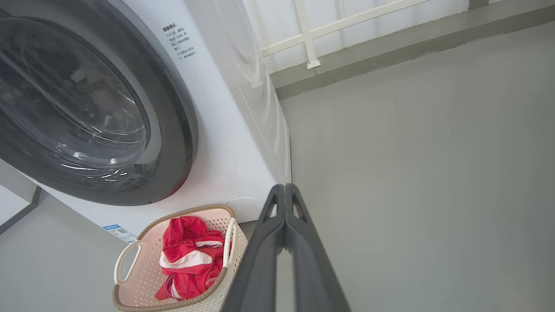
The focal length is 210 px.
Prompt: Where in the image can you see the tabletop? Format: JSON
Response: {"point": null}

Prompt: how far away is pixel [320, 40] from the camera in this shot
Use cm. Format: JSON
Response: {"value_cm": 119.1}

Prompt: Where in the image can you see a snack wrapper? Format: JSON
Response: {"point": null}

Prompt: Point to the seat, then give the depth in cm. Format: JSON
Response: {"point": null, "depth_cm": null}

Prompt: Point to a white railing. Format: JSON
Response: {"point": [308, 30]}

